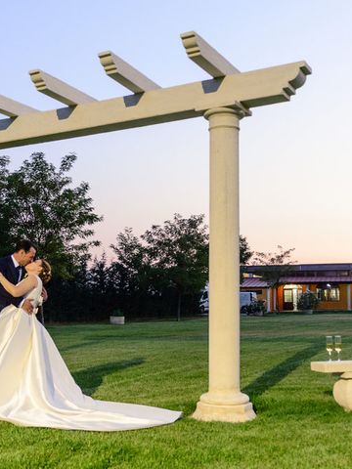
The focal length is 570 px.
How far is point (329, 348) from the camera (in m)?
6.402
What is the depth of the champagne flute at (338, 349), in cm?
639.6
